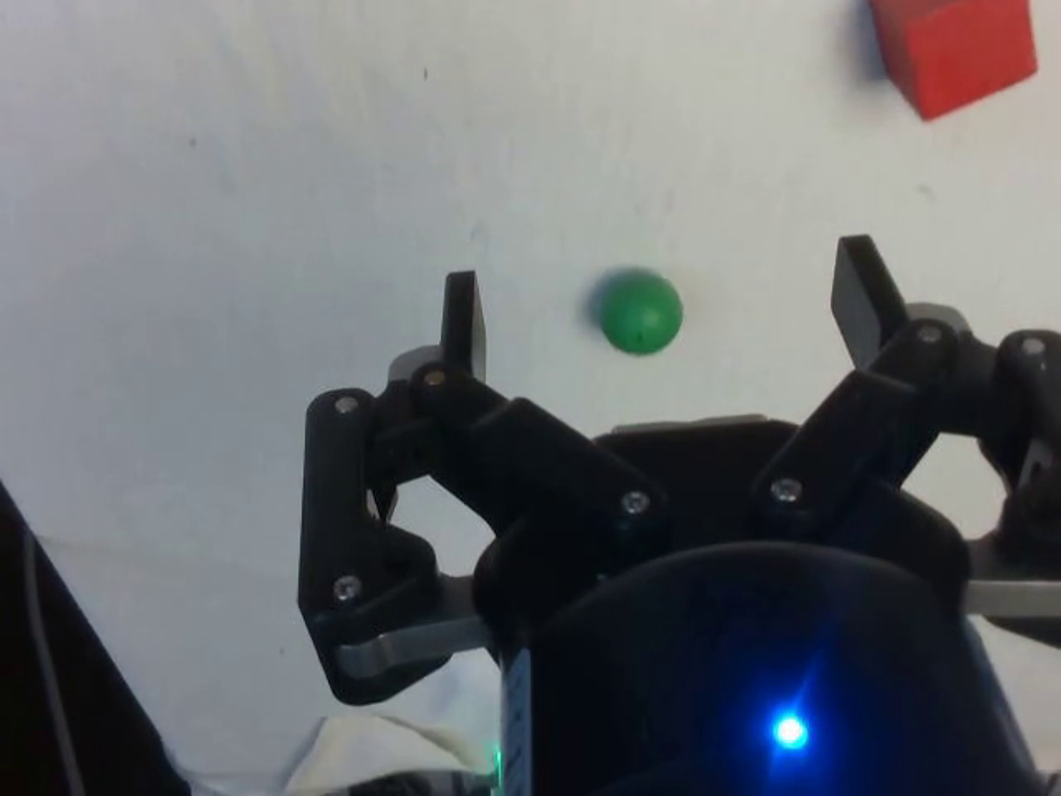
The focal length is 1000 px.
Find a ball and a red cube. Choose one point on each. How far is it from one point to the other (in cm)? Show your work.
Ball: at (639, 314), depth ~ 50.7 cm
Red cube: at (957, 50), depth ~ 41.5 cm
Offset across the image ~ 15.5 cm
Depth offset = 50.7 - 41.5 = 9.2 cm
Total distance = sqrt(offset across the image**2 + depth offset**2) = sqrt(15.5**2 + 9.2**2) = 18.0 cm
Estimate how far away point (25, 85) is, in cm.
44.6
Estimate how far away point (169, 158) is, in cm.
47.4
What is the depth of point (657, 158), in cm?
49.0
